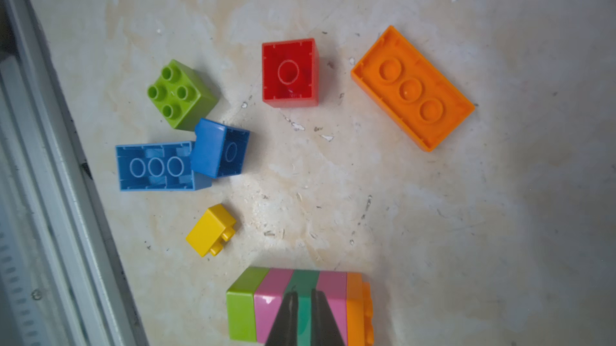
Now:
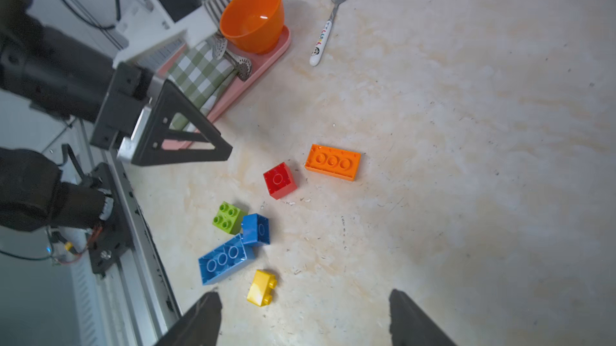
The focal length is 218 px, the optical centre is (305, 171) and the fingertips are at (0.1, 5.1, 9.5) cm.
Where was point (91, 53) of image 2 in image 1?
out of view
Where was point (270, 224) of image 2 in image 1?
[250, 143]
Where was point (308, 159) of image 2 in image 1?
[365, 60]
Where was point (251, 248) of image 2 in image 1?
[204, 178]
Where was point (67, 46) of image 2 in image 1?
out of view
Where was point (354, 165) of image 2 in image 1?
[446, 124]
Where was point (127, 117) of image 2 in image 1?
out of view
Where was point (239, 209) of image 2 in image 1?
[199, 92]
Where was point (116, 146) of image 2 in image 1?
out of view
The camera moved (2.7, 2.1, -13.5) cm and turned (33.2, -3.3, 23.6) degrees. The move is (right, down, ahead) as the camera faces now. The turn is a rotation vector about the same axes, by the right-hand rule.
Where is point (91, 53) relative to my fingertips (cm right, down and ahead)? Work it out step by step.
In image 1: out of view, so can't triangulate
Depth by eye ≈ 16.4 cm
Right of the camera ≈ -16.2 cm
Down from the camera ≈ -8.4 cm
Offset = (right, down, depth) − fingertips = (-16.2, -8.4, 16.4) − (0.1, 5.1, 9.5) = (-16.3, -13.5, 6.9) cm
Would closing now pinch that exact spot? no
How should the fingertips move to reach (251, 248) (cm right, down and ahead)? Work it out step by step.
In image 1: (204, 178)
Lens distortion: small
Corrected for the turn = (204, 178) rotated by (-33.2, 3.3, -23.6) degrees = (237, 371)
Parallax in y = 371 − 248 = 123 px
Pixels from centre = 371 − 171 = 200 px
Depth = (focal length × move down − pixels from centre × move ahead) / parallax = (218 × 2.1 − 200 × (-13.5)) / 123 = (457.8 − (-2700)) / 123 = 3157.8 / 123 = 25.7 cm
Right of the camera ≈ -6.4 cm
Down from the camera ≈ 8.4 cm
Offset = (right, down, depth) − fingertips = (-6.4, 8.4, 25.7) − (0.1, 5.1, 9.5) = (-6.5, 3.3, 16.2) cm
Would closing now pinch that exact spot? no
